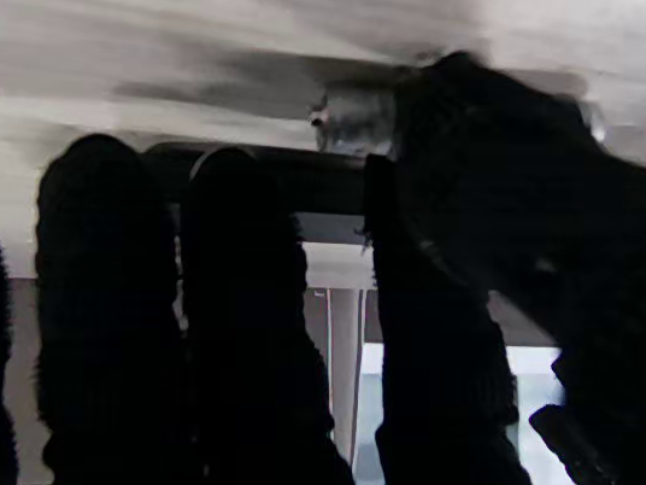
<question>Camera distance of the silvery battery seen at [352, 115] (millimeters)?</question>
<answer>92</answer>
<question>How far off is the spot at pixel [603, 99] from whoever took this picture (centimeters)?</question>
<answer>10</answer>
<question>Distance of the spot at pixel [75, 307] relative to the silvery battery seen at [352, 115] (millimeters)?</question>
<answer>46</answer>
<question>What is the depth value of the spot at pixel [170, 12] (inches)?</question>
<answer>3</answer>
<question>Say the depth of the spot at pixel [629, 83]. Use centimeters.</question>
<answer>10</answer>
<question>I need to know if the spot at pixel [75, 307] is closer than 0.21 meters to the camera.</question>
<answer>Yes</answer>
